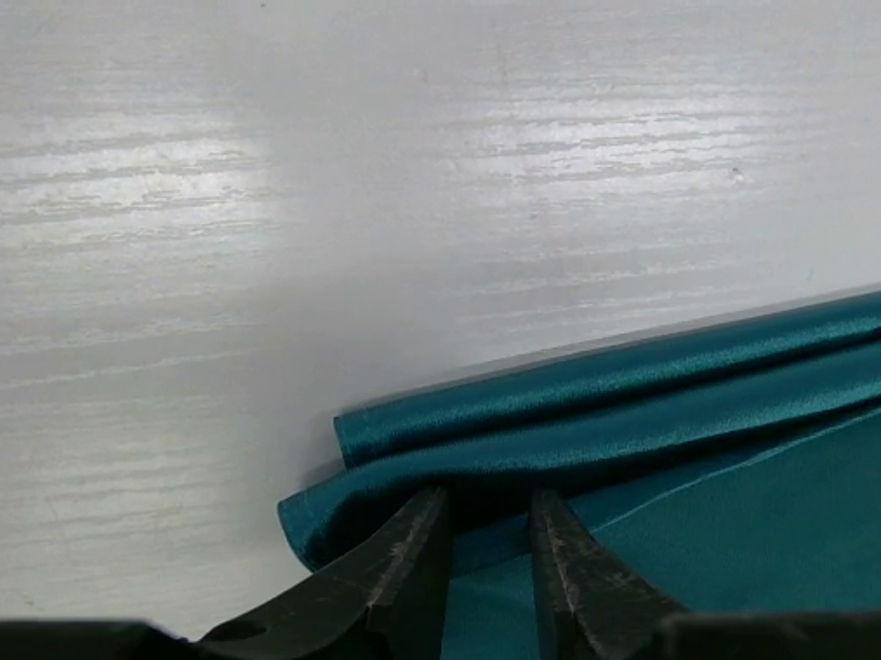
The range from the camera to the cloth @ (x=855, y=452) is 193 millimeters.
Laterally, the cloth lies away from the gripper tips by 103 millimeters to the right.
